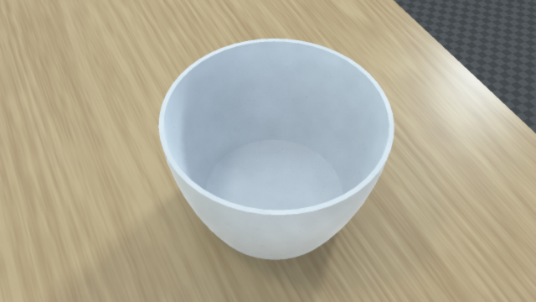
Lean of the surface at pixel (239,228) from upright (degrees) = 8
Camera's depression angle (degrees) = 52
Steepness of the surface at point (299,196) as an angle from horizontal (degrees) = 0
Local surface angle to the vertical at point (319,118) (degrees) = 15
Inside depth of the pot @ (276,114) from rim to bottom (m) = 0.088
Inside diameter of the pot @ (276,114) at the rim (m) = 0.141
